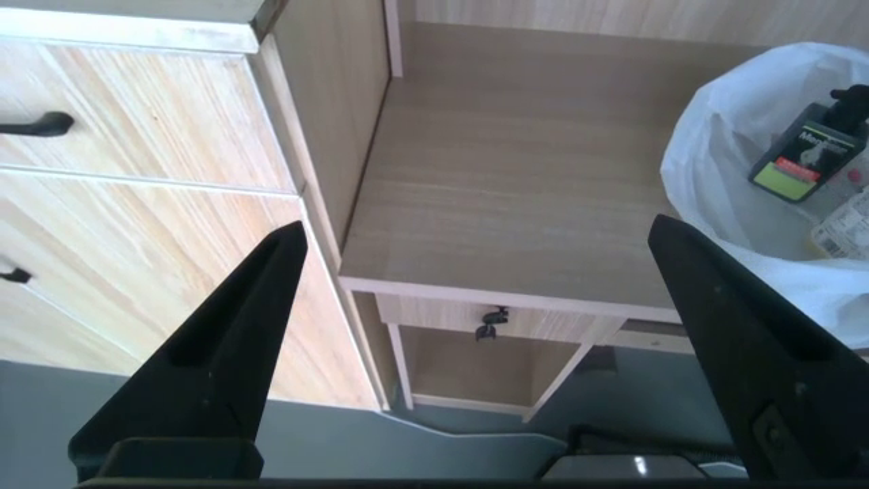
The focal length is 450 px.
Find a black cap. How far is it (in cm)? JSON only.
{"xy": [846, 116], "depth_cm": 42.3}
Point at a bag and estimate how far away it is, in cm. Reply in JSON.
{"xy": [743, 109], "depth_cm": 52.5}
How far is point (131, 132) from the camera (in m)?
0.322
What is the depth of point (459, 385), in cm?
96.3
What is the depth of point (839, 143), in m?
0.435
